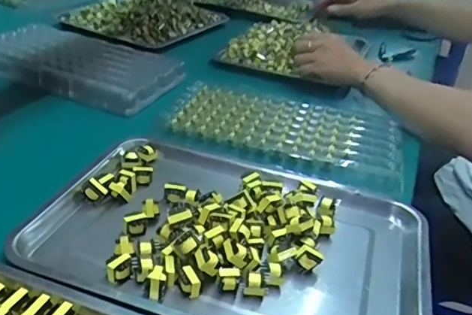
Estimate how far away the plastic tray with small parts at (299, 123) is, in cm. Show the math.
Endpoints: (173, 106), (400, 150)
Real size ≈ 35.8 cm
Apparent size = √((400 - 173)² + (150 - 106)²) = 231 px
Focal length ≈ 480 px
Distance from the camera = focal length · real size / apparent size = 480 · 35.8 / 231 = 74.4 cm
